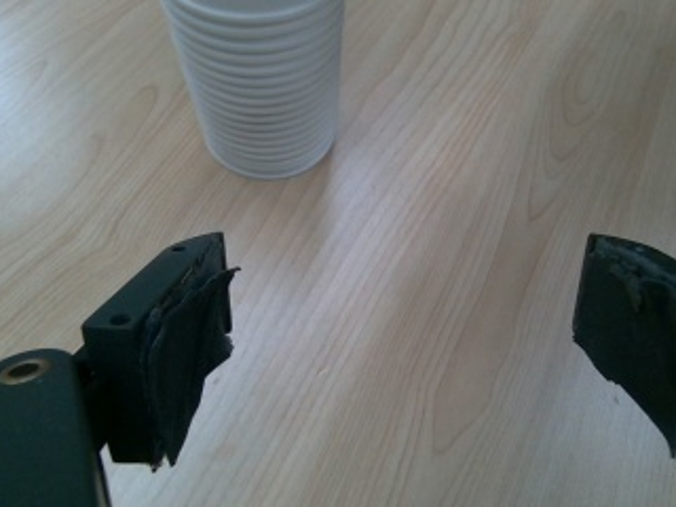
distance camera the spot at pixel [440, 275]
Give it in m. Approximately 0.221 metres.
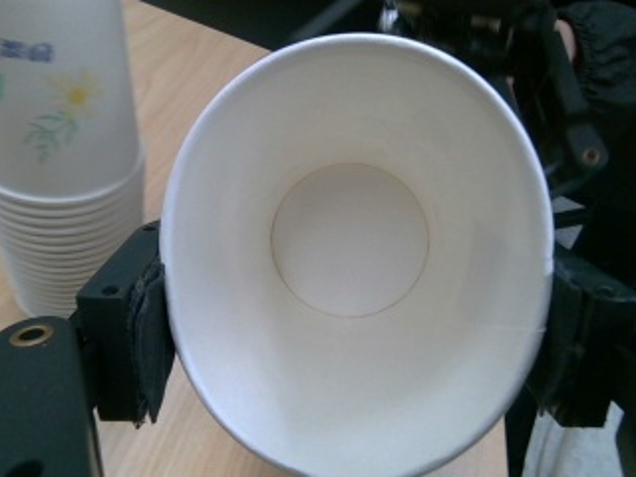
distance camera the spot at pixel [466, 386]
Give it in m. Approximately 0.083 metres.
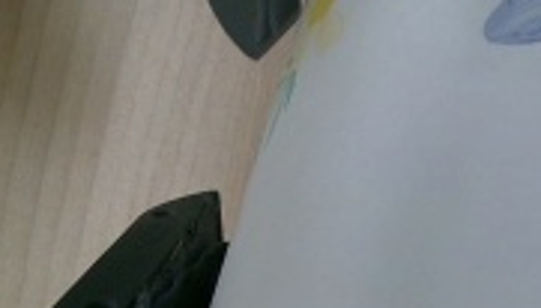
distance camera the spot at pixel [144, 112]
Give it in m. Approximately 0.179 metres.
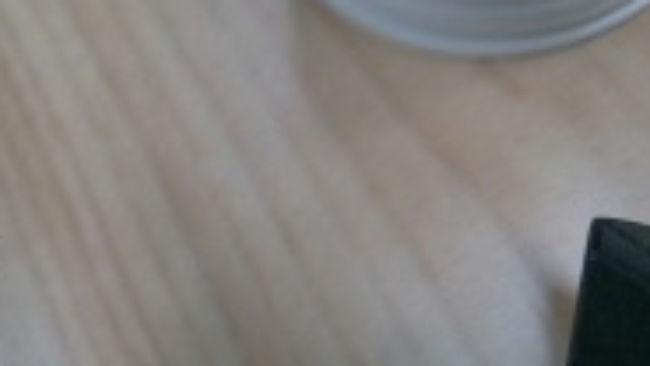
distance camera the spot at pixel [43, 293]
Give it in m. Approximately 0.121 metres.
